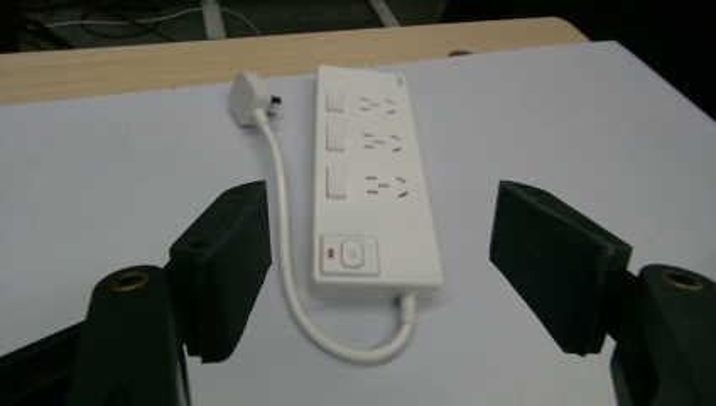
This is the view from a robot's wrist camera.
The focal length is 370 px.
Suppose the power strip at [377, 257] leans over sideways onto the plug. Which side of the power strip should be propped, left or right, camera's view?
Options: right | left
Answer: left
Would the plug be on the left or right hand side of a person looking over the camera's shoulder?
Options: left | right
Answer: left
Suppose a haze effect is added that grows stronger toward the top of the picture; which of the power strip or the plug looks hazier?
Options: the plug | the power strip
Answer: the plug
